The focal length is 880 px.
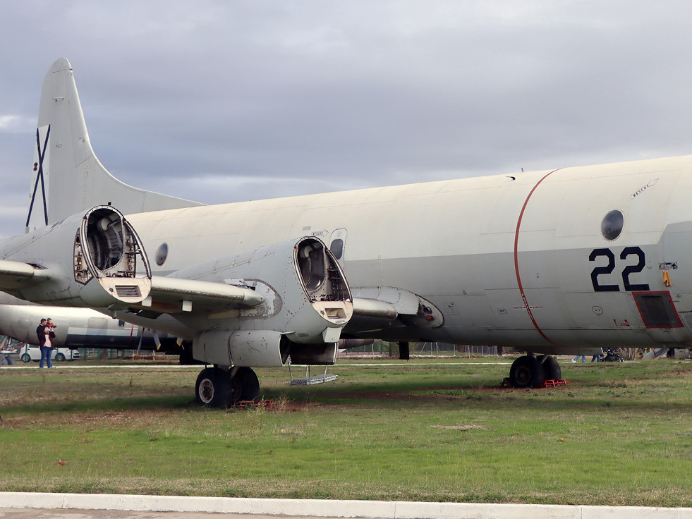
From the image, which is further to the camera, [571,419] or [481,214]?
[481,214]

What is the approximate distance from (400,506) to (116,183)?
20.1 metres

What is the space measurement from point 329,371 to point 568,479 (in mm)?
23163

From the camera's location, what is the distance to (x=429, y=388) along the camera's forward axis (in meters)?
21.5

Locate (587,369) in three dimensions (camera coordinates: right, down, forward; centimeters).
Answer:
(820, 376, 2935)

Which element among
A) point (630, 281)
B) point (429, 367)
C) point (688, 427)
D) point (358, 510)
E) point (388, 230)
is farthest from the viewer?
point (429, 367)

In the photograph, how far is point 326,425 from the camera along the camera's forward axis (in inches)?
530

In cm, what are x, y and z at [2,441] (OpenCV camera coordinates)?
(-456, 243, 1214)

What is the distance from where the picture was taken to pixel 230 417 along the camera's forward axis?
1516cm

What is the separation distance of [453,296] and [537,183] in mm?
2763

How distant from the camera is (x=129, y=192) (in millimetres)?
25485

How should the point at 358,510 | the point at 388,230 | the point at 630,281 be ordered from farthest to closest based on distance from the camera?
1. the point at 388,230
2. the point at 630,281
3. the point at 358,510

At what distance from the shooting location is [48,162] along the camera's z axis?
2628 cm

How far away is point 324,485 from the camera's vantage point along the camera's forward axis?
794 cm

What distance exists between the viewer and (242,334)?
52.4 ft

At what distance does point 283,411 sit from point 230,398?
1.22 meters

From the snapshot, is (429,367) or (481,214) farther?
(429,367)

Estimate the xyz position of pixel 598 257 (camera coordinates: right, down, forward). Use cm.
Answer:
(441, -3, 1505)

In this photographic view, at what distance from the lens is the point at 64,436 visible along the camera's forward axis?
12.6 m

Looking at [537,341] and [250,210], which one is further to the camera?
[250,210]

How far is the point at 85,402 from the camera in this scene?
62.3 feet

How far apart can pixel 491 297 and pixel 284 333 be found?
400 cm

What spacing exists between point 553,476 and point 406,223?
10.4 meters
